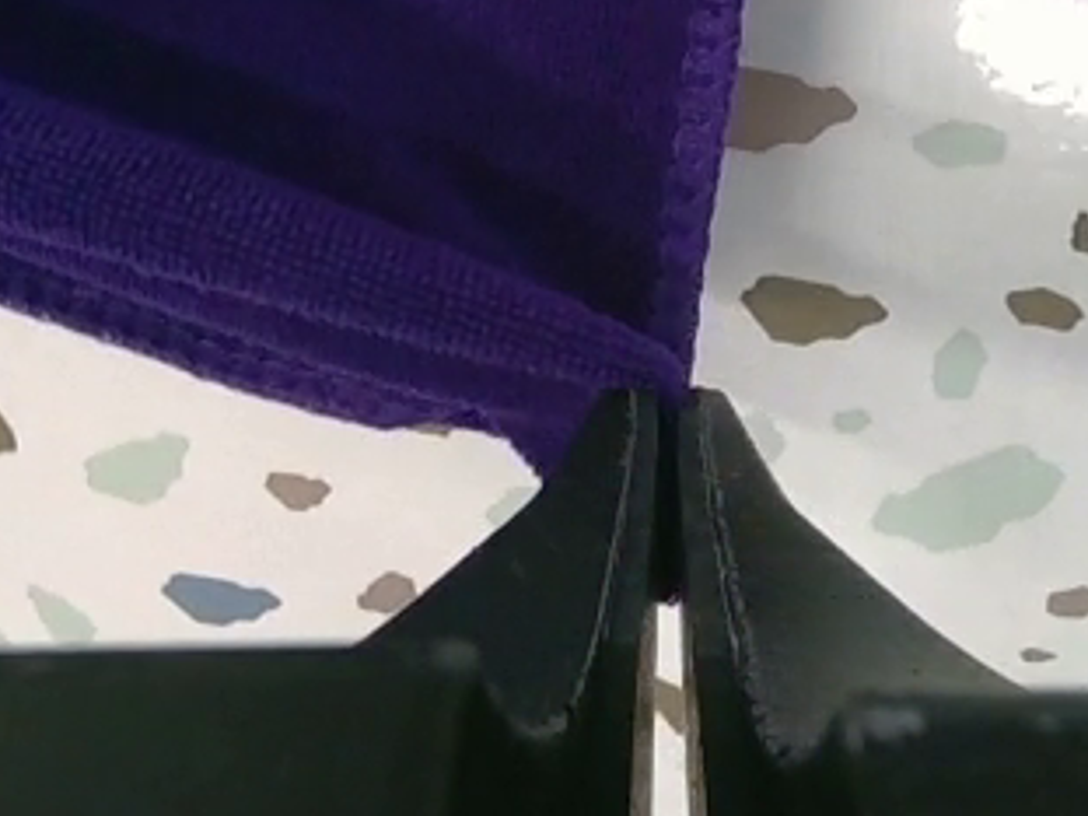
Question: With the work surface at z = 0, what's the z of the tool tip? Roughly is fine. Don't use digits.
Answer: forty-three millimetres

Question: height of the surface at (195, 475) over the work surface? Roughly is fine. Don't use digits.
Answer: zero millimetres

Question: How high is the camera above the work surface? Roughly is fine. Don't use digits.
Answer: one hundred sixty-two millimetres

